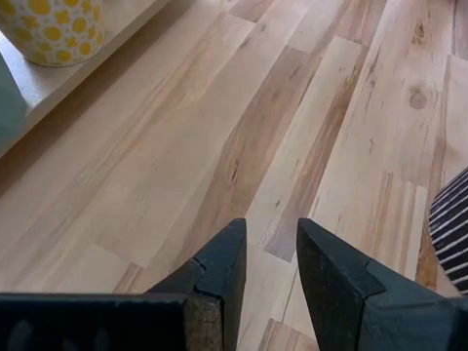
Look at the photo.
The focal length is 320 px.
To line up with the yellow-dotted mug, the gripper must shift left.
The along-axis distance from the fingertips to the yellow-dotted mug works out to 132 mm.
From the hand camera's perspective, the yellow-dotted mug is offset from the gripper centerline by 78 mm up.
